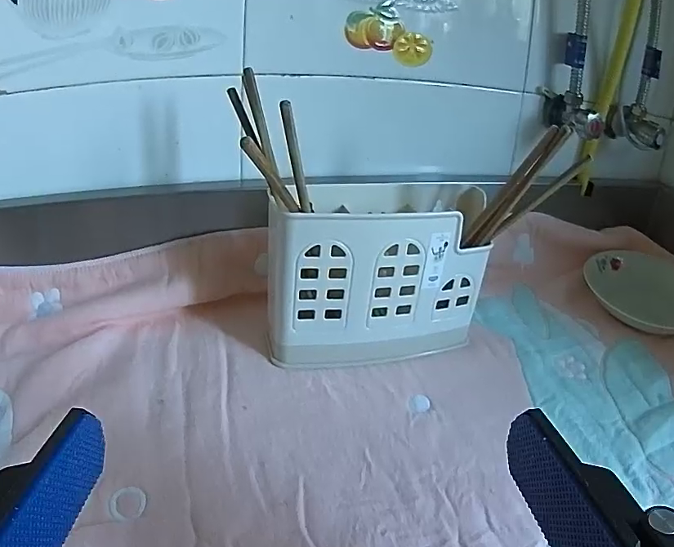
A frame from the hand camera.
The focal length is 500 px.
Query: Judging from the image, how far is the spot at 25,122 from the spot at 212,422? In millimeters, please.
Result: That's roughly 329 mm.
Query: Tell me how far into the scene the spot at 523,273 sits, measured from the camera. In millimeters, please.
Result: 608 mm.
Query: Tell me the distance between the camera and the spot at 18,318. In millimeters, please.
Result: I'd say 422 mm.
